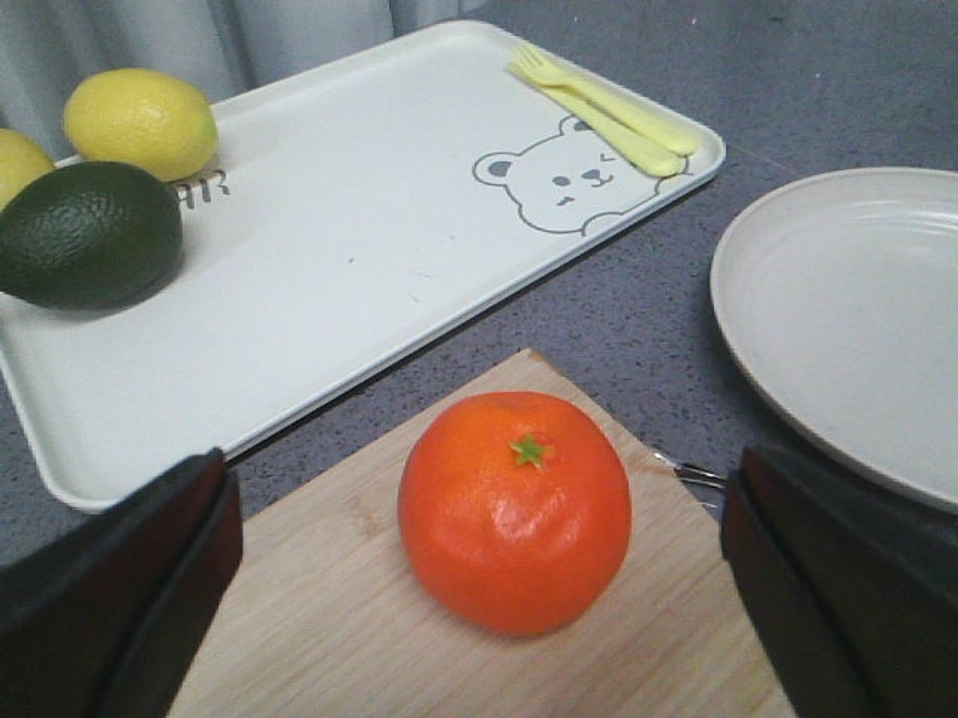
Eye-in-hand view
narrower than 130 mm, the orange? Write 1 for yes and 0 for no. 1
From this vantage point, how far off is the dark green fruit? Approx. 322 mm.
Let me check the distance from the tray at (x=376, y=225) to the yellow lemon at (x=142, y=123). Approx. 132 mm.
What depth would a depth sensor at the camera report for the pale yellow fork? Approx. 444 mm.
